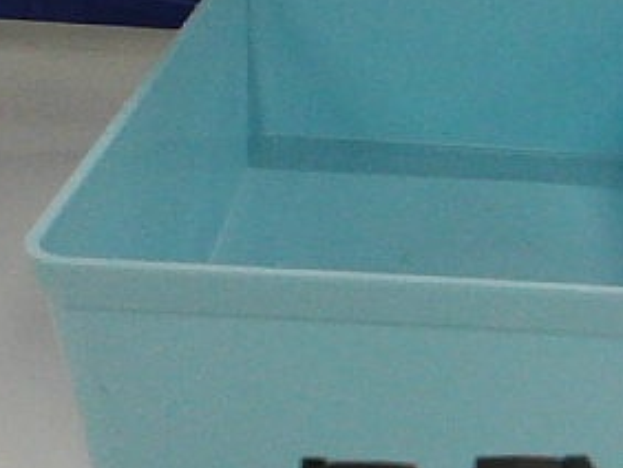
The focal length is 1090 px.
Operator: Tell me the distance between the camera and point (118, 281). (in millimetres) No need to be exact. Just the number.
Robot: 310
Operator: Give the 3D distance separating point (414, 195) and point (118, 281). (in millimetres) No need to be exact. Just the number.
Robot: 268
Operator: Is point (350, 232) farther from the camera than point (43, 371)? Reply YES or NO.
Robot: YES
